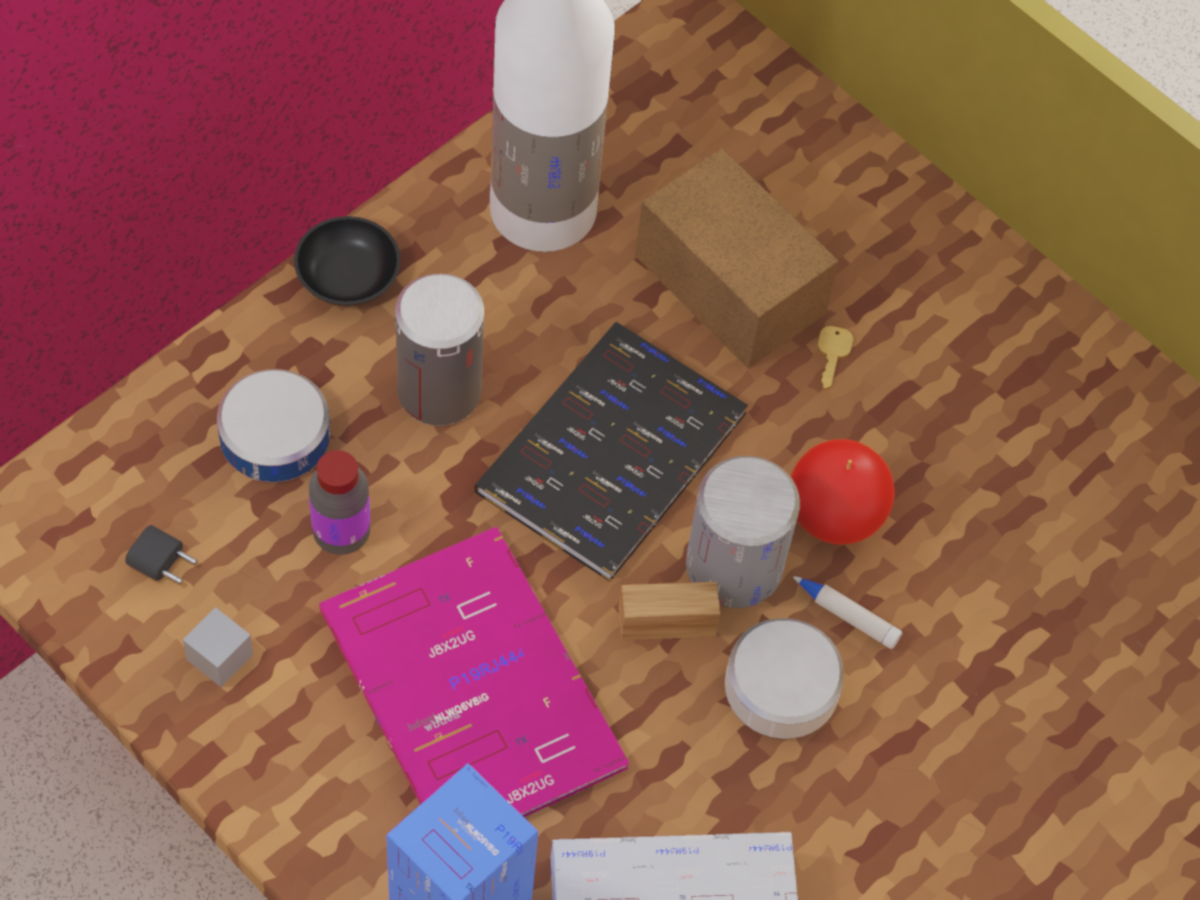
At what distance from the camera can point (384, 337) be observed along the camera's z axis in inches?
80.25

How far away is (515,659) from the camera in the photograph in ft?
6.213

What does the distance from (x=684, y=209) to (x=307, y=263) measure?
1.001 ft

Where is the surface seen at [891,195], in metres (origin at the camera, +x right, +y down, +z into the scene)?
(0.242, -0.211, 2.135)

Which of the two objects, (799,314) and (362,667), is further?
(799,314)

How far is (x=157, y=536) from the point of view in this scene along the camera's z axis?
75.51 inches

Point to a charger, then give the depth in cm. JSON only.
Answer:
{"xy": [156, 554], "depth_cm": 191.0}

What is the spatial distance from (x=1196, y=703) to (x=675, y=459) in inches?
17.03

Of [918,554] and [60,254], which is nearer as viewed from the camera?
[918,554]

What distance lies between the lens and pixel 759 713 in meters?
1.860

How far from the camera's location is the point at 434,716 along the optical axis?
6.127ft

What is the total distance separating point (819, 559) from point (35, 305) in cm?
76.5

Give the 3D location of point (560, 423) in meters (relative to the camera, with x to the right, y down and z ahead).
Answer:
(-0.031, -0.021, 1.993)

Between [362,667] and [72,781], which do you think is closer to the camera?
[362,667]

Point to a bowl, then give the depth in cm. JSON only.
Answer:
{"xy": [347, 260], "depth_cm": 206.8}

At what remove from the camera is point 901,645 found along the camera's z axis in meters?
1.929

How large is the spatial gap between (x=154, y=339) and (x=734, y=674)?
0.841m

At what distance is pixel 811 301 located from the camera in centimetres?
202.9

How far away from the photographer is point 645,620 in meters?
1.891
